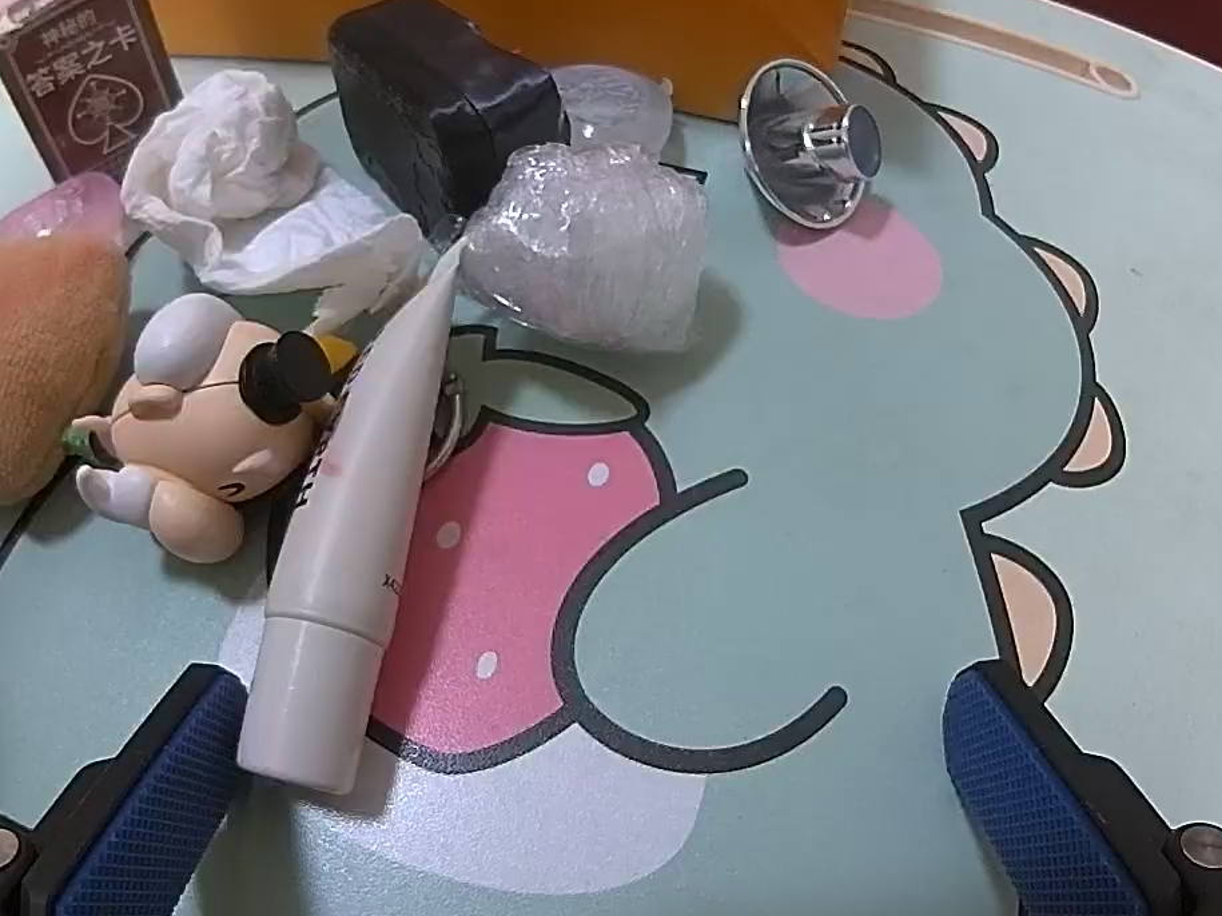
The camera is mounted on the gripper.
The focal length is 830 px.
Horizontal direction for moving the white tube to the brown plush toy? (left/right)
left
Is the white tube too wide to fit in a gripper that opens to 3 centimeters? True or false?
false
With respect to the image's vertical axis, is the brown plush toy displaced down or up from the white tube?
up
